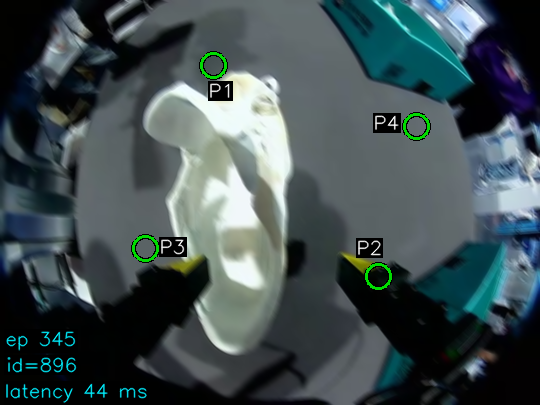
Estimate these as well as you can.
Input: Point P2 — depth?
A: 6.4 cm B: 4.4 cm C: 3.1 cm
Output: A
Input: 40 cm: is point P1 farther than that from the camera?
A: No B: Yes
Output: A
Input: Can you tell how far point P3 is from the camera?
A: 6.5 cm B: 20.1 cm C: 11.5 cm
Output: B
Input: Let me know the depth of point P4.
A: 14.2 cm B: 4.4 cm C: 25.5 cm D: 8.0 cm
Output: C
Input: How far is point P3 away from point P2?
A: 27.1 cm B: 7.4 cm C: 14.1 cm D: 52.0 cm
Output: A
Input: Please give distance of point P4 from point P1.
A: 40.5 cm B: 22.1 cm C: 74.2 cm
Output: A
